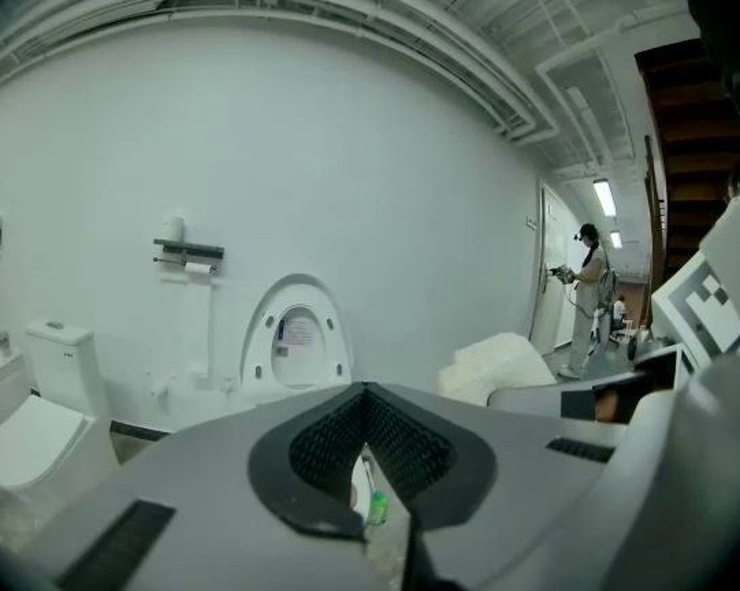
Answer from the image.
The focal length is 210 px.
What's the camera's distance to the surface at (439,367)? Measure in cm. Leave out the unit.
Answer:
138
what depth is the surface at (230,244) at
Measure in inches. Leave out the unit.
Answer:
30
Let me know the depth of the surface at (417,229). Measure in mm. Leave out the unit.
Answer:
1168
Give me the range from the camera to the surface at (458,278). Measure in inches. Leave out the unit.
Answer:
53
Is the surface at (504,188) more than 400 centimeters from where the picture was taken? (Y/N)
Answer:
N.
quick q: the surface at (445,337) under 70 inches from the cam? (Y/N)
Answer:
Y.
